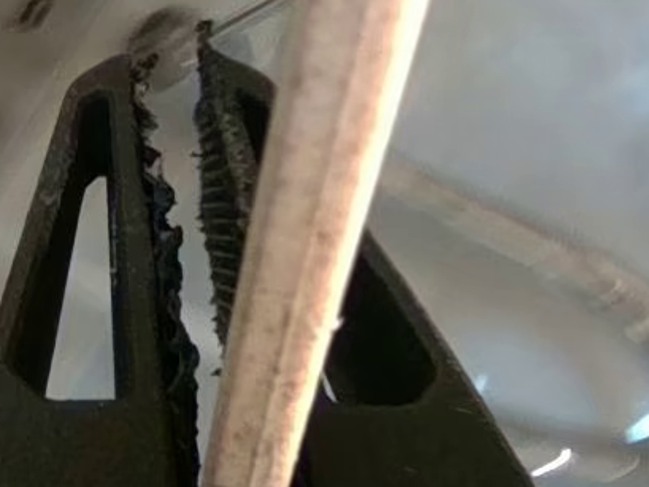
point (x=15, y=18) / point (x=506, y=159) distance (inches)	11
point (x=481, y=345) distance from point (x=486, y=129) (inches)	5
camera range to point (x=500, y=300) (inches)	23
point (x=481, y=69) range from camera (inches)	24
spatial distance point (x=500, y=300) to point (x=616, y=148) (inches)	4
